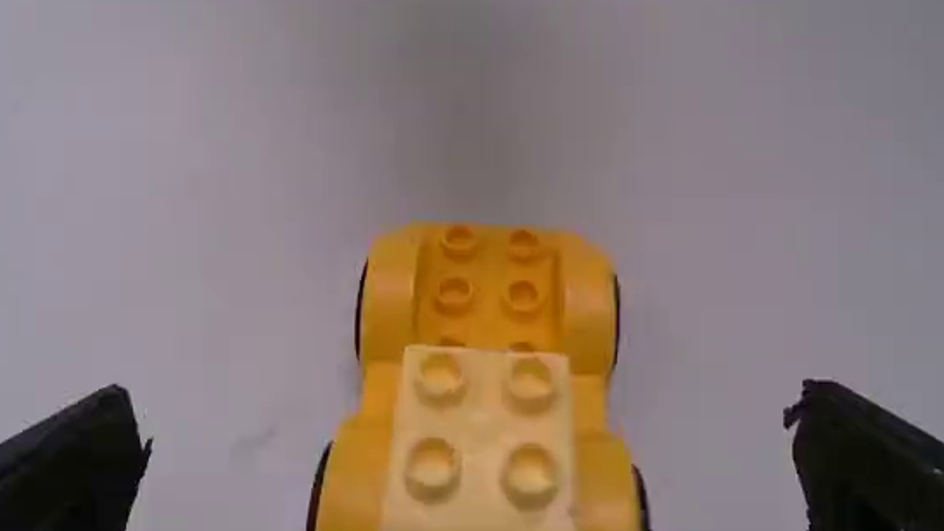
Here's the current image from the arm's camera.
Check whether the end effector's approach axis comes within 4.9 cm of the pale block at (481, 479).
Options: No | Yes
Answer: Yes
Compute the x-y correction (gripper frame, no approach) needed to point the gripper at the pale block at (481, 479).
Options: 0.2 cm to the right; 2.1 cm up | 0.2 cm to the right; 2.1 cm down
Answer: 0.2 cm to the right; 2.1 cm down
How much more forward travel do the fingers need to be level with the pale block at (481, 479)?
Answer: 0.7 cm.
